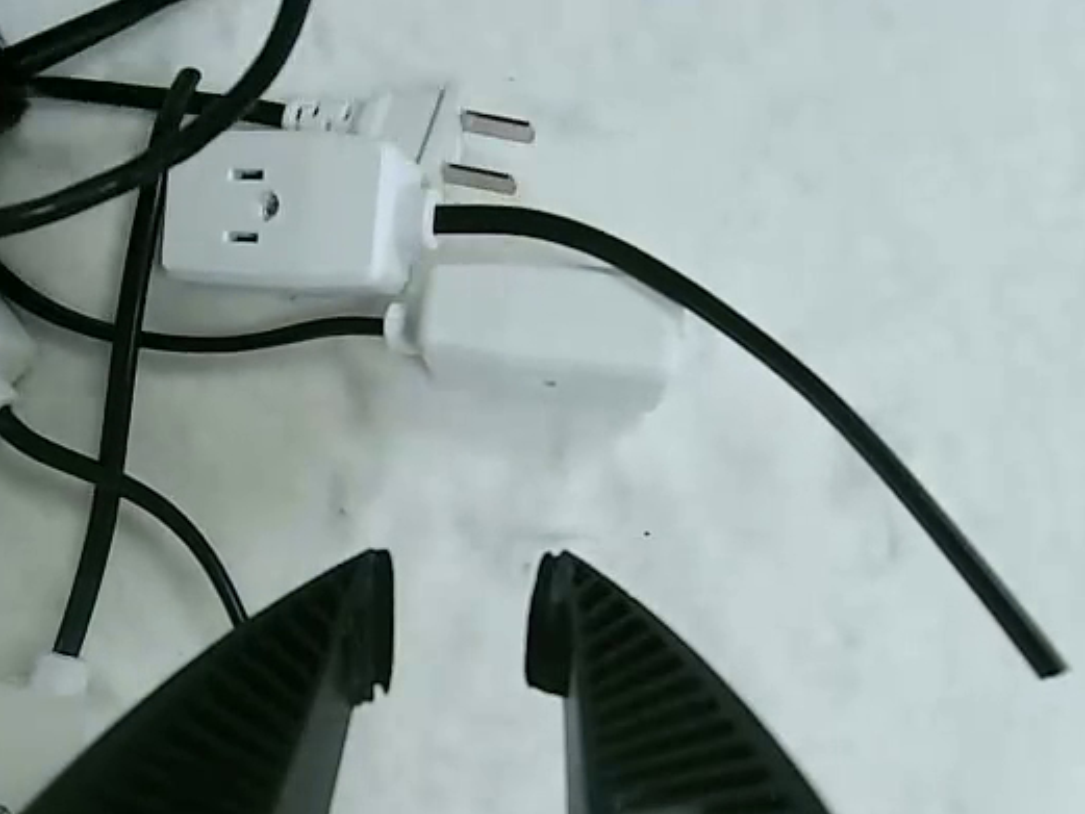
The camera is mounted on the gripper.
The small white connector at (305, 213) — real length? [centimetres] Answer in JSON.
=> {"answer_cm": 5.2}
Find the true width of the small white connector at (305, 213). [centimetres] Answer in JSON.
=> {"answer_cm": 3.1}
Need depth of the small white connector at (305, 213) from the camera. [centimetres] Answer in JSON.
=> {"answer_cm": 18.2}
